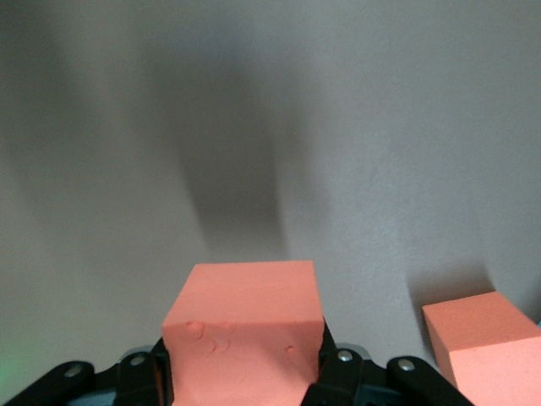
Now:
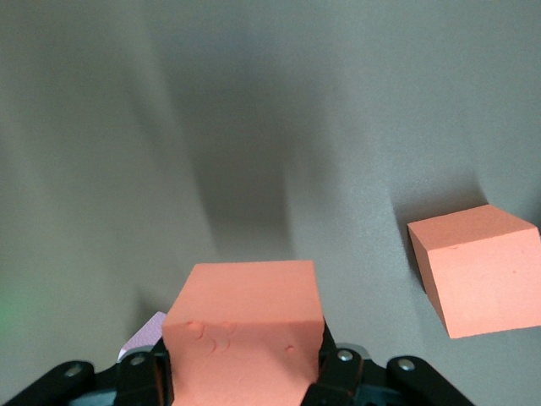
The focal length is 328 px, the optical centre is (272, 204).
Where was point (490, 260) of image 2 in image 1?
[505, 361]
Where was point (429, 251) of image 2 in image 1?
[451, 352]
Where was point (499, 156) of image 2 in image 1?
[505, 249]
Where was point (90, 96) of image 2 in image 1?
[117, 182]
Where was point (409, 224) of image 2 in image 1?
[424, 308]
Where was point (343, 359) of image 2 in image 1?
on the gripper
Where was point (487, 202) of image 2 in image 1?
[495, 289]
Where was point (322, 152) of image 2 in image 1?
[345, 242]
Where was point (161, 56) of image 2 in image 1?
[190, 148]
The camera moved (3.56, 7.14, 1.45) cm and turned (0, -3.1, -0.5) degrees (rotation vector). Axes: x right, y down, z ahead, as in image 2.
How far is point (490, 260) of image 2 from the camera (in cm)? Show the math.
Match in image 1: (505, 361)
Lens distortion: small
Without the rotation = (505, 361) rotated by (0, 3.1, 0.5) degrees = (531, 370)
Disparity in y = 370 - 260 = 110 px
Pixels from centre = 370 - 204 = 166 px
Depth = (focal length * move down - pixels from centre * move ahead) / disparity = (328 * 7.14 - 166 * 1.45) / 110 = (2341.92 - 240.7) / 110 = 2101.22 / 110 = 19.1 cm
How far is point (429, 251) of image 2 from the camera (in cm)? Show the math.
Match in image 1: (451, 352)
Lens distortion: small
Without the rotation = (451, 352) rotated by (0, 3.1, 0.5) degrees = (473, 358)
Disparity in y = 358 - 251 = 107 px
Pixels from centre = 358 - 204 = 154 px
Depth = (focal length * move down - pixels from centre * move ahead) / disparity = (328 * 7.14 - 154 * 1.45) / 107 = (2341.92 - 223.3) / 107 = 2118.62 / 107 = 19.8 cm
